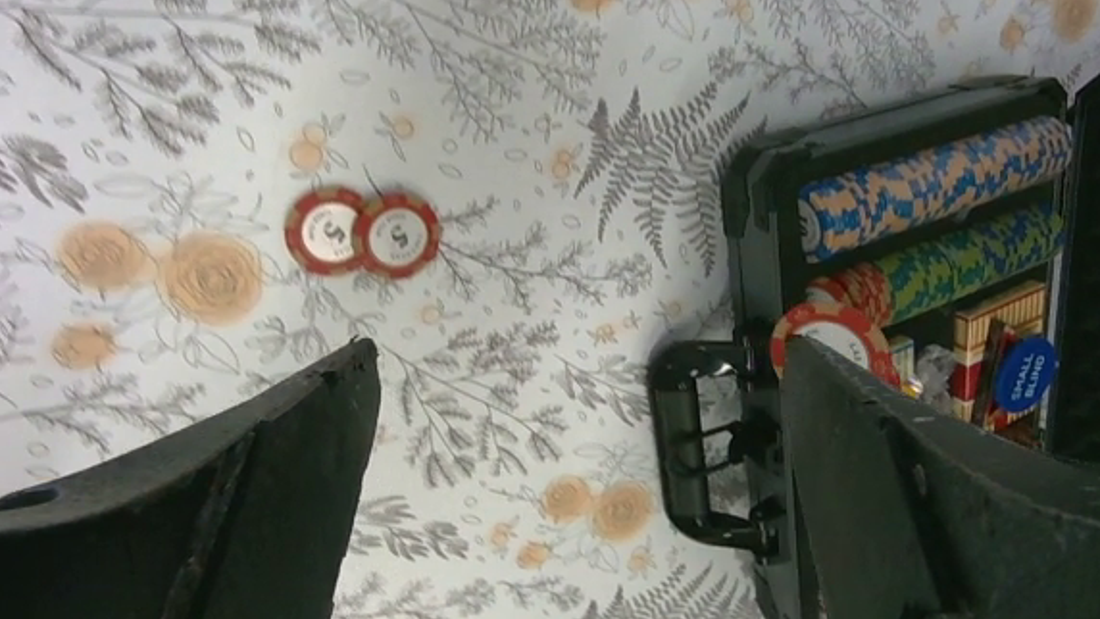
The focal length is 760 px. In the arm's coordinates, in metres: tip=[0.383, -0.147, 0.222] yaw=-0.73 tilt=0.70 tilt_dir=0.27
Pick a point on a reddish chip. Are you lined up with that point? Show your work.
Reddish chip: pixel (322, 218)
Where the gripper would land if it went straight down: (382, 184)
Gap right in the picture ≈ -0.027 m
Gap up in the picture ≈ -0.012 m
Picture right, in the arm's axes = (cos(yaw), sin(yaw)) = (cos(-0.73), sin(-0.73)) = (0.745, -0.667)
Picture up, in the arm's axes = (-sin(yaw), cos(yaw)) = (0.667, 0.745)
Move = gap right × picture right + gap up × picture up = -0.027 × (0.745, -0.667) + (-0.012) × (0.667, 0.745) = (-0.028, 0.009) m
Goal = tip + move = (0.383, -0.147) + (-0.028, 0.009) = (0.355, -0.138) m
Distance to move = √((-0.028)² + 0.009²) = 0.029 m
Lined up (within 0.02 m)? 0.029 ≥ 0.02, so no
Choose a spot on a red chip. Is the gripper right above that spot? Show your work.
Red chip: pixel (399, 223)
Where the gripper would land if it went straight down: (382, 184)
Gap right in the picture ≈ 0.005 m
Gap up in the picture ≈ -0.017 m
Picture right, in the arm's axes = (cos(yaw), sin(yaw)) = (cos(-0.73), sin(-0.73)) = (0.745, -0.667)
Picture up, in the arm's axes = (-sin(yaw), cos(yaw)) = (0.667, 0.745)
Move = gap right × picture right + gap up × picture up = 0.005 × (0.745, -0.667) + (-0.017) × (0.667, 0.745) = (-0.008, -0.016) m
Goal = tip + move = (0.383, -0.147) + (-0.008, -0.016) = (0.375, -0.163) m
Distance to move = √((-0.008)² + (-0.016)²) = 0.018 m
Lined up (within 0.02 m)? 0.018 < 0.02, so yes
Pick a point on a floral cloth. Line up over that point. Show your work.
Floral cloth: pixel (524, 12)
Where the gripper would land if it went straight down: (382, 184)
Gap right in the picture ≈ 0.067 m
Gap up in the picture ≈ 0.073 m
Picture right, in the arm's axes = (cos(yaw), sin(yaw)) = (cos(-0.73), sin(-0.73)) = (0.745, -0.667)
Picture up, in the arm's axes = (-sin(yaw), cos(yaw)) = (0.667, 0.745)
Move = gap right × picture right + gap up × picture up = 0.067 × (0.745, -0.667) + 0.073 × (0.667, 0.745) = (0.099, 0.010) m
Goal = tip + move = (0.383, -0.147) + (0.099, 0.010) = (0.482, -0.137) m
Distance to move = √(0.099² + 0.010²) = 0.100 m
Lined up before moving (within 0.02 m)? 0.100 ≥ 0.02, so no
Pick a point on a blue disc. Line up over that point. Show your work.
Blue disc: pixel (1027, 371)
Where the gripper would land if it went straight down: (382, 184)
Gap right in the picture ≈ 0.353 m
Gap up in the picture ≈ -0.127 m
Picture right, in the arm's axes = (cos(yaw), sin(yaw)) = (cos(-0.73), sin(-0.73)) = (0.745, -0.667)
Picture up, in the arm's axes = (-sin(yaw), cos(yaw)) = (0.667, 0.745)
Move = gap right × picture right + gap up × picture up = 0.353 × (0.745, -0.667) + (-0.127) × (0.667, 0.745) = (0.178, -0.330) m
Goal = tip + move = (0.383, -0.147) + (0.178, -0.330) = (0.561, -0.477) m
Distance to move = √(0.178² + (-0.330)²) = 0.375 m
Lined up before moving (within 0.02 m)? 0.375 ≥ 0.02, so no
